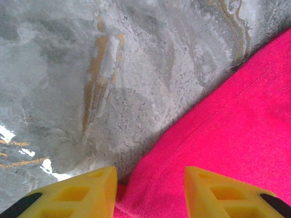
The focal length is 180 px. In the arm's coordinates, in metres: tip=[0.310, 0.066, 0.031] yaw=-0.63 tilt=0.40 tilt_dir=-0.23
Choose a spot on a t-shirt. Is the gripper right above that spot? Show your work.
T-shirt: at (236, 137)
Where the gripper would land: (144, 167)
Offset right in the image: about 0.064 m
Offset up in the image: about 0.009 m
Image right, in the arm's axes = (cos(yaw), sin(yaw)) = (cos(-0.63), sin(-0.63)) = (0.808, -0.589)
Image up, in the arm's axes = (-sin(yaw), cos(yaw)) = (0.589, 0.808)
Move = offset right * image right + offset up * image up = 0.064 * (0.808, -0.589) + 0.009 * (0.589, 0.808) = (0.057, -0.030) m
New position = tip + move = (0.310, 0.066) + (0.057, -0.030) = (0.367, 0.036) m
Distance to move = sqrt(0.057^2 + (-0.030)^2) = 0.064 m
Lined up (within 0.02 m)? 0.064 >= 0.02, so no
